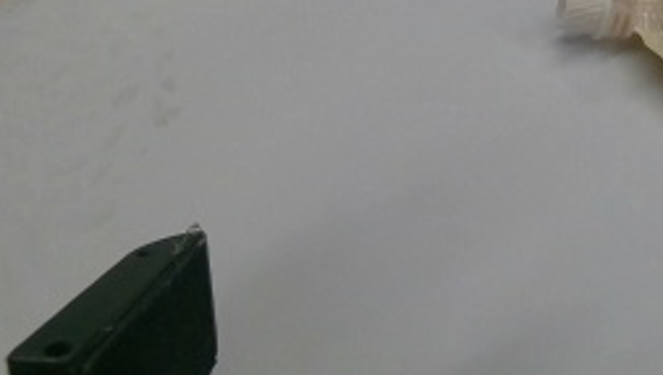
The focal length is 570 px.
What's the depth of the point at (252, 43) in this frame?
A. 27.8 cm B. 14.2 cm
A.
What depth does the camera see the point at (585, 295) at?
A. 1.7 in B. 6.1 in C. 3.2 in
B.
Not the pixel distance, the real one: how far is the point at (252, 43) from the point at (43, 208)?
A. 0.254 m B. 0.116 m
B.
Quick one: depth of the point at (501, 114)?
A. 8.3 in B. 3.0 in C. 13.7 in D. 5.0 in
A.
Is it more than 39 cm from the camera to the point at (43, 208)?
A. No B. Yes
A.
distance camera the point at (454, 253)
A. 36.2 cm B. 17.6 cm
B.
